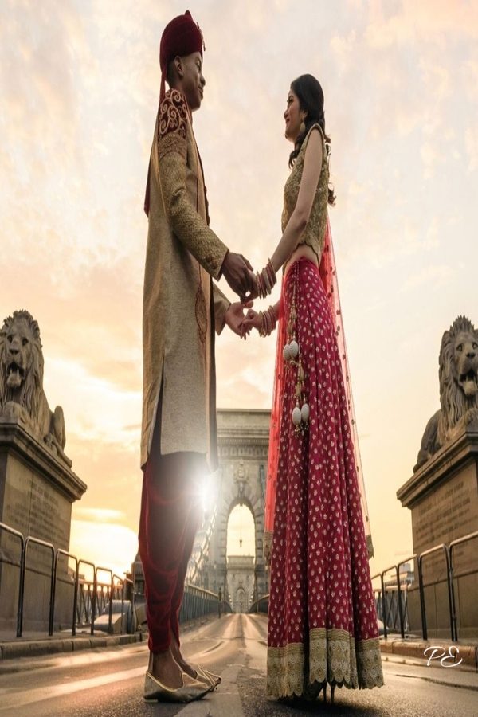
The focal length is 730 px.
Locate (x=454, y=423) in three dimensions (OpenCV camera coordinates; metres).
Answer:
(2.85, 0.86, 9.64)

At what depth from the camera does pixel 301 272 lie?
2.86 meters

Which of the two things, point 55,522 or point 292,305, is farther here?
point 55,522

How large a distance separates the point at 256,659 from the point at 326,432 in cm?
270

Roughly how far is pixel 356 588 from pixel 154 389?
0.98 meters

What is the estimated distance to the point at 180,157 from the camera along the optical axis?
2773 millimetres

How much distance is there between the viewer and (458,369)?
9633 millimetres

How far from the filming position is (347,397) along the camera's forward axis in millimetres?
3113

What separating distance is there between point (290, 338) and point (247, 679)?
55.8 inches

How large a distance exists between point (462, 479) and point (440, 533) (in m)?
1.39

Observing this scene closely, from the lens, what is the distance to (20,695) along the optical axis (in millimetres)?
2498

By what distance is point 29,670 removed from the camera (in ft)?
12.5

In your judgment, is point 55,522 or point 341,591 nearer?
point 341,591

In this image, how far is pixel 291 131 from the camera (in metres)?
3.01

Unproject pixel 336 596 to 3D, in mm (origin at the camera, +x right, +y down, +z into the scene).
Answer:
(321, 782, 2395)

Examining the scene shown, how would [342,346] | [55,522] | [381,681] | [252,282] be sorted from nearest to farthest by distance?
1. [381,681]
2. [252,282]
3. [342,346]
4. [55,522]

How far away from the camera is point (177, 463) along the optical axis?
2494 mm

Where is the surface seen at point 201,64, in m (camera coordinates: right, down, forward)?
(-0.16, -1.23, 3.04)

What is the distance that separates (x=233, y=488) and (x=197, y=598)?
2257cm

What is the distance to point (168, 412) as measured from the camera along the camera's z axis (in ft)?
8.23

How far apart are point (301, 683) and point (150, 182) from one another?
1.94m

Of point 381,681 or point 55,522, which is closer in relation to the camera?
point 381,681

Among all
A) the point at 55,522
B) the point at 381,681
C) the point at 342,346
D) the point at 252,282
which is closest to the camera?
the point at 381,681
